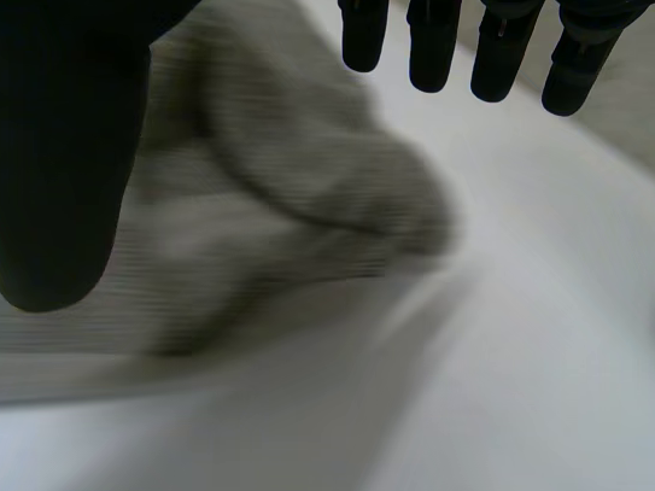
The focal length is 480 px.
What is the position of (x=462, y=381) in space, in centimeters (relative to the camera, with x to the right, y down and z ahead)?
(6.4, 6.4, 22.0)

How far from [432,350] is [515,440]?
0.176 feet

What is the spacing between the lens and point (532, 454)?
0.20 m

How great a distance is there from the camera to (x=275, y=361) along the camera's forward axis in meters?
0.20

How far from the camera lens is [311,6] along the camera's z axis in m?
0.52

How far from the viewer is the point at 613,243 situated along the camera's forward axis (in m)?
0.39

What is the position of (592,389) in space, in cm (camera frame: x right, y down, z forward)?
(14.3, 7.7, 24.8)

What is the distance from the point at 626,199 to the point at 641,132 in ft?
0.58

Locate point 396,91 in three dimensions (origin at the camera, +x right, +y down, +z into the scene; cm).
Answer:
(6.4, -14.3, 44.3)

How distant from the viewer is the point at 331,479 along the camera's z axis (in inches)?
6.59

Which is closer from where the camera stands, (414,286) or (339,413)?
(339,413)

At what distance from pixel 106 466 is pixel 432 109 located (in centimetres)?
39.3

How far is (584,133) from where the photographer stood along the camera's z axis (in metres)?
0.61

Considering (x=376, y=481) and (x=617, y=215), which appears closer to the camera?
(x=376, y=481)

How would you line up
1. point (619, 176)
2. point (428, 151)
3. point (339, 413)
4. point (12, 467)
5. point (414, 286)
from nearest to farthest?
point (12, 467)
point (339, 413)
point (414, 286)
point (428, 151)
point (619, 176)

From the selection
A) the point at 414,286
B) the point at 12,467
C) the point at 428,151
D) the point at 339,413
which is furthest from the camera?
the point at 428,151

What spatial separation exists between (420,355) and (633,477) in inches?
4.59

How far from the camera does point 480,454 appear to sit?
195 millimetres

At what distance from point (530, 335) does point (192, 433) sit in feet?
0.61

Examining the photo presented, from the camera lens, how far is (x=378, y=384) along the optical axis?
20.4 centimetres

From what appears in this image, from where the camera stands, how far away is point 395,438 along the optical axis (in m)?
0.19

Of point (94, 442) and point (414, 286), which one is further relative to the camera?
point (414, 286)
